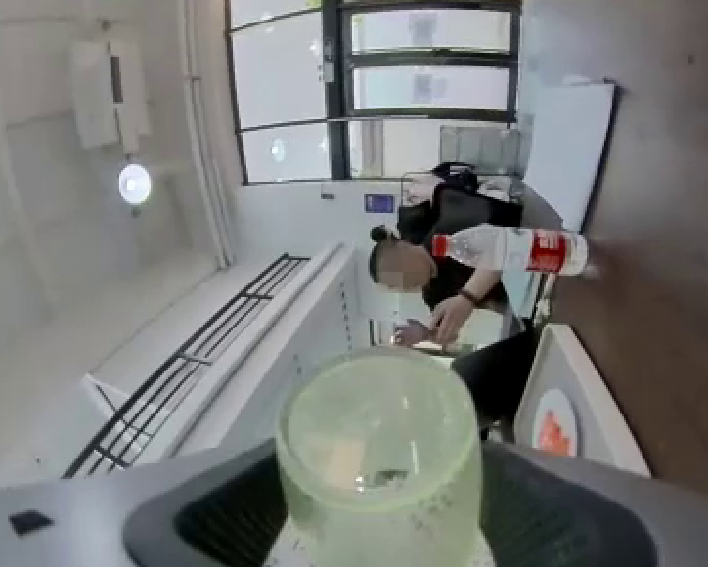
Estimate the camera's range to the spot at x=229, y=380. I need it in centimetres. 240.4 centimetres
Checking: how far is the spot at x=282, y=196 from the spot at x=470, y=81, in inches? 127.5 inches
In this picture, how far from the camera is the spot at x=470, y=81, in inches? 131.2 inches
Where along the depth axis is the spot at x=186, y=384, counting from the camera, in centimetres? 276.1 centimetres
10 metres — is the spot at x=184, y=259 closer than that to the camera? yes
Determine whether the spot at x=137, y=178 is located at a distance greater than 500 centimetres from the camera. no
